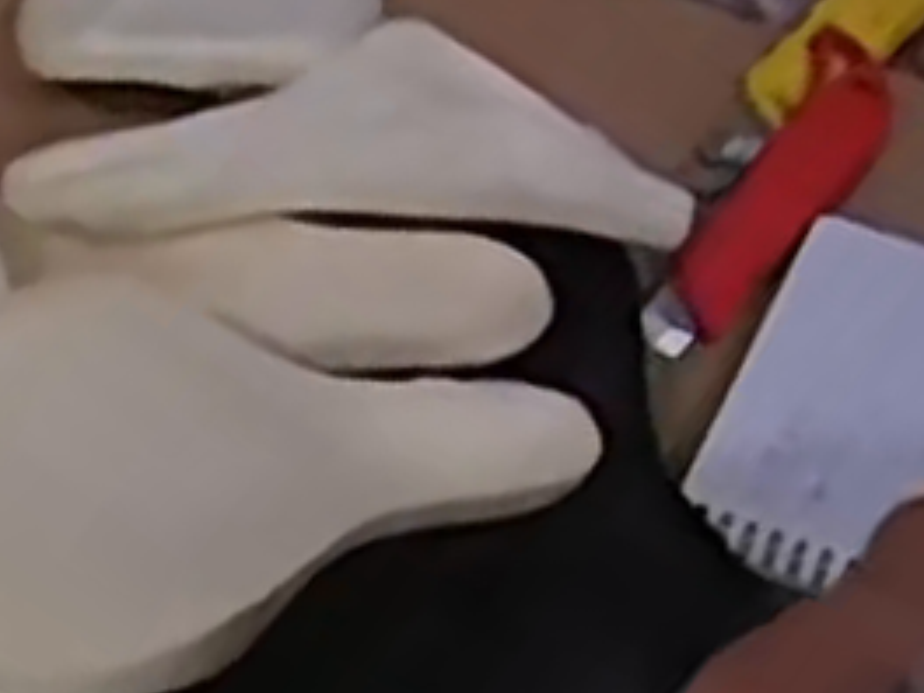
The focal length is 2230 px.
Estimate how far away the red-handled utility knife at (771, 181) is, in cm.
78.4
